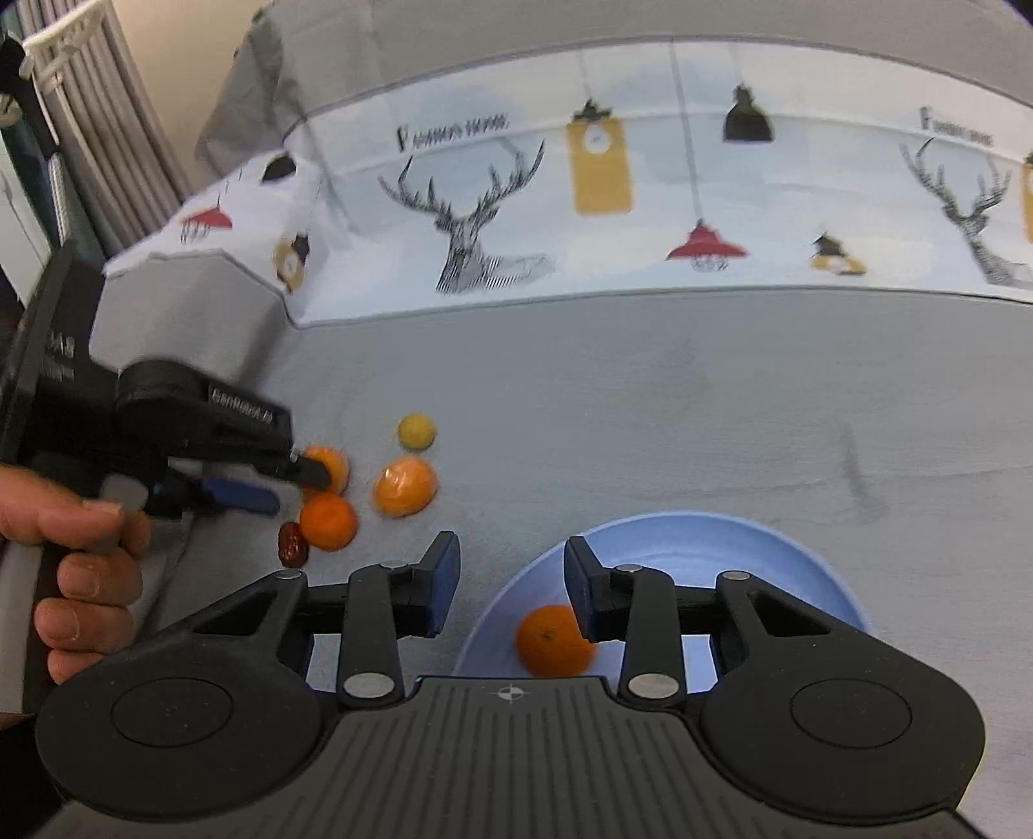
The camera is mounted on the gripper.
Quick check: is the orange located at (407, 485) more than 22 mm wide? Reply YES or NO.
YES
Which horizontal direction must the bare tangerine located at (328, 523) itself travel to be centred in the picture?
right
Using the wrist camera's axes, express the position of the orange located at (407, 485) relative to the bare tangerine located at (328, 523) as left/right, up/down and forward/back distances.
right 51 mm, up 25 mm, forward 6 mm
